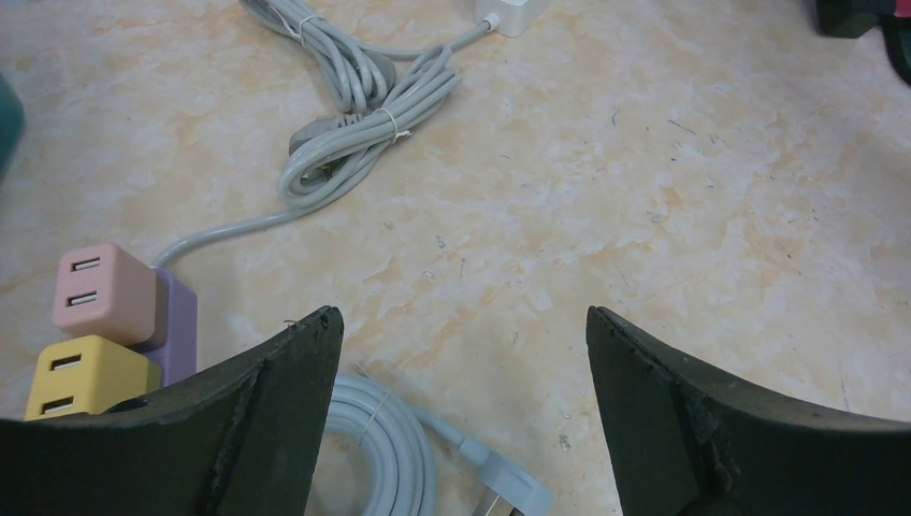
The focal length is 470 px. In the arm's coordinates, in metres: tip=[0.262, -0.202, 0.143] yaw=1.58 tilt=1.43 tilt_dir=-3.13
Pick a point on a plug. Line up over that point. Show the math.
Plug: at (92, 373)
Spot straight below the gripper: (454, 417)
Error right in the image ~ -0.150 m
Error up in the image ~ -0.005 m (measured parallel to the ground, though from here the point appears above the landing spot)
Image right, in the arm's axes = (cos(yaw), sin(yaw)) = (cos(1.58), sin(1.58)) = (-0.009, 1.000)
Image up, in the arm's axes = (-sin(yaw), cos(yaw)) = (-1.000, -0.009)
Move = error right * image right + error up * image up = -0.150 * (-0.009, 1.000) + (-0.005) * (-1.000, -0.009) = (0.006, -0.150) m
Target = tip + move = (0.262, -0.202) + (0.006, -0.150) = (0.268, -0.352) m
Distance to move = sqrt(0.006**2 + (-0.150)**2) = 0.150 m
Already lined up (within 0.02 m)? 0.150 >= 0.02, so no
